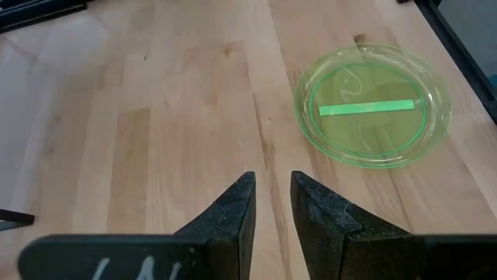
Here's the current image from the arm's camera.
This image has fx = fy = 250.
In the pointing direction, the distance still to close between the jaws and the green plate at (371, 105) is 0.18 m.
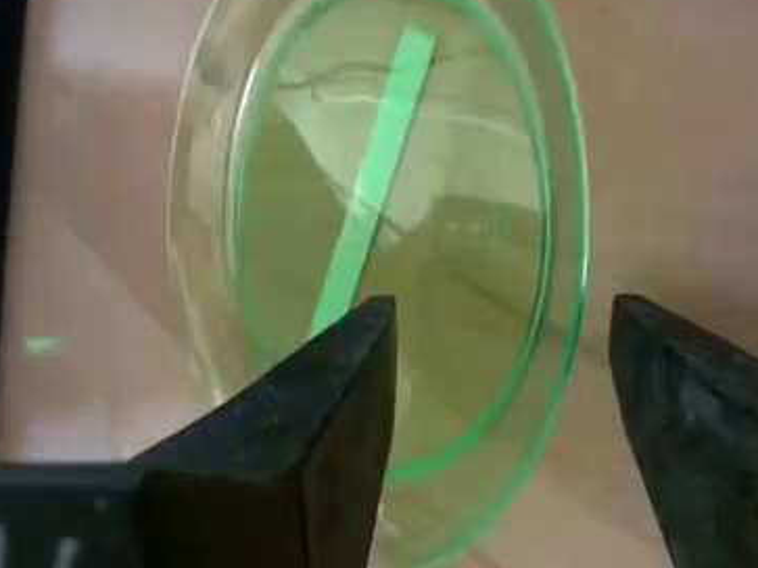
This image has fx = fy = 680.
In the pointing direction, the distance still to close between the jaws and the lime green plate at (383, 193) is 0.05 m.
